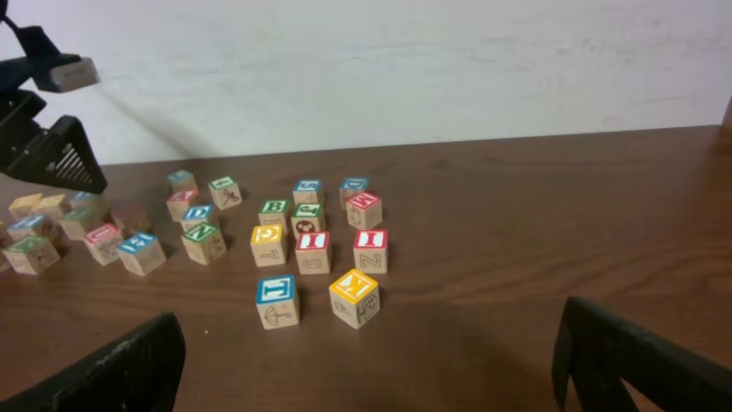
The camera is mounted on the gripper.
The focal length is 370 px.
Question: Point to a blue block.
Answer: [276, 294]

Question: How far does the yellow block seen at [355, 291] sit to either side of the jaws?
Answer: Left by 7 mm.

